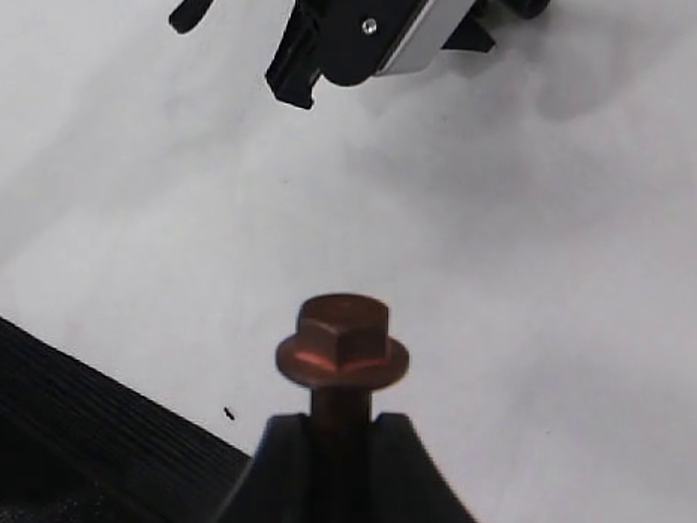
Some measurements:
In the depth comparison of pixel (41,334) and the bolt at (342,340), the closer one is the bolt at (342,340).
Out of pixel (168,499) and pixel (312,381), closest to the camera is pixel (312,381).
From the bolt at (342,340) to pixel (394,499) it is 21 mm.
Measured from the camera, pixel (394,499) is 89 mm away.
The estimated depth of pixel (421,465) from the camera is 98 mm.
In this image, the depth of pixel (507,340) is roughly 335 mm.
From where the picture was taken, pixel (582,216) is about 336 mm away.
